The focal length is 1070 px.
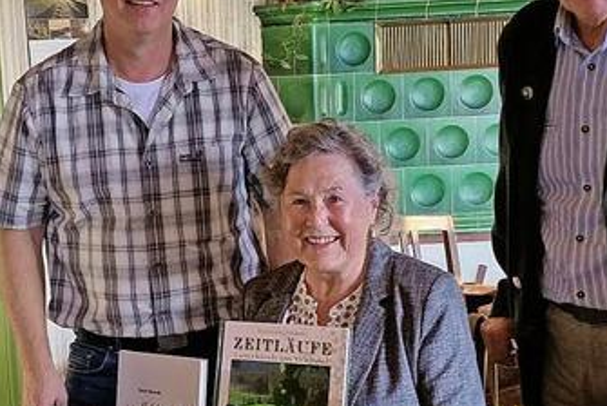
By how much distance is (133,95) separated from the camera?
209 centimetres

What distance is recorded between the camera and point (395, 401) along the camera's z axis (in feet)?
5.82

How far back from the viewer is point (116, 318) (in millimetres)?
2081

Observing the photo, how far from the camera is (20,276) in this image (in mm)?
2152

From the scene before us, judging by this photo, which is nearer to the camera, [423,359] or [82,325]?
[423,359]

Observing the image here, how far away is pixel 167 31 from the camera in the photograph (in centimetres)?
211

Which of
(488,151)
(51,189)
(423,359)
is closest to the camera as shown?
(423,359)

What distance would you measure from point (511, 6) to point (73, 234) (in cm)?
392

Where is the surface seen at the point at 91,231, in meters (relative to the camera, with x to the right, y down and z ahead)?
(-0.42, 0.06, 2.10)

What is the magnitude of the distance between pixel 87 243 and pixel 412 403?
73cm

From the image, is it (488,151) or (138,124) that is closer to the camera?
(138,124)

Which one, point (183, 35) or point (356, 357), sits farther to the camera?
point (183, 35)

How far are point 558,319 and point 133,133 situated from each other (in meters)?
0.89

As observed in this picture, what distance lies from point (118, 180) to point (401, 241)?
8.30 ft

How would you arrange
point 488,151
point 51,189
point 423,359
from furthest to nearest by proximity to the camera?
point 488,151 > point 51,189 > point 423,359

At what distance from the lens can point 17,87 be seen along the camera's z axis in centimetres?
212

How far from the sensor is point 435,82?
5610 millimetres

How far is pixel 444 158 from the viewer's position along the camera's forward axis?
570 cm

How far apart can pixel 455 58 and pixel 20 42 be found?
233cm

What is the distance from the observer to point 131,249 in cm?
208

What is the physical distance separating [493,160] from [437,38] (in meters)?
0.69

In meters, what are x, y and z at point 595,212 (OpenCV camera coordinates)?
(0.52, 0.02, 1.96)

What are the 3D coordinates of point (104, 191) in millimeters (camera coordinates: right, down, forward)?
(-391, -24, 2086)
